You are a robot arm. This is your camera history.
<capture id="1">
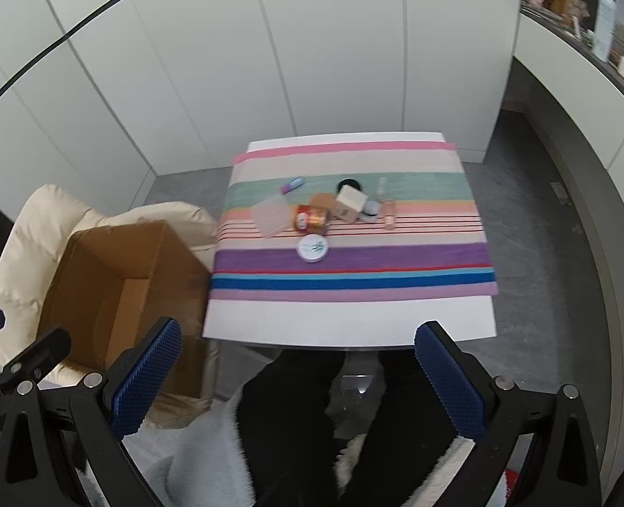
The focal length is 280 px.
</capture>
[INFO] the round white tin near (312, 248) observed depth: 53.8 cm
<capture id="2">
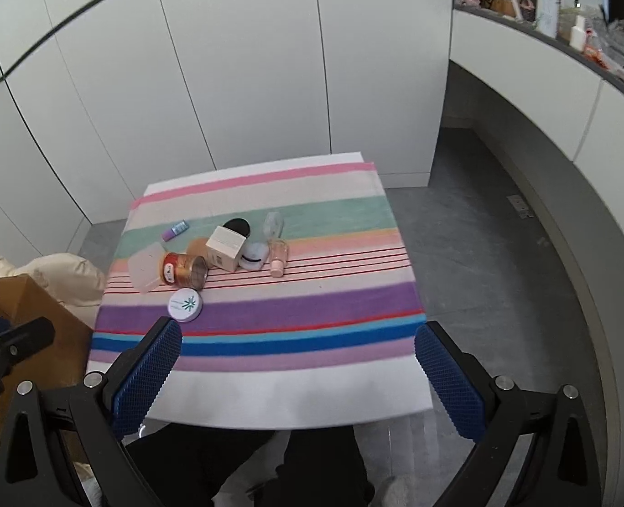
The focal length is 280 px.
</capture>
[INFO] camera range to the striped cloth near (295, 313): 39.9 cm
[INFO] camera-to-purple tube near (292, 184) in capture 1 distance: 62.1 cm
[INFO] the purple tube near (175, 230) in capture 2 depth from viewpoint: 50.0 cm
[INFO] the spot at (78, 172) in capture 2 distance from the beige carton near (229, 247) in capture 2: 118.8 cm
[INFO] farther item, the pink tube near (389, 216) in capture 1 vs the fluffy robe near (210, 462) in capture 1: the pink tube
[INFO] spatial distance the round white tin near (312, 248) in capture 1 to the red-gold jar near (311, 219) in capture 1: 5.7 cm
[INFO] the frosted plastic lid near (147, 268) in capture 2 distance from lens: 43.8 cm
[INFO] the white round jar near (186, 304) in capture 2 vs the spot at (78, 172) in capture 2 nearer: the white round jar near (186, 304) in capture 2
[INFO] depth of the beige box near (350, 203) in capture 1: 52.4 cm
